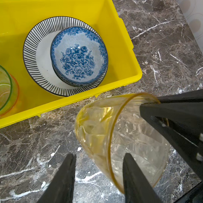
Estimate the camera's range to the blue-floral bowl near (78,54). approx. 30.3 cm
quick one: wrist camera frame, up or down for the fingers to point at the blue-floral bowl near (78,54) up
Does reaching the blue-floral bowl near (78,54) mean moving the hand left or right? left
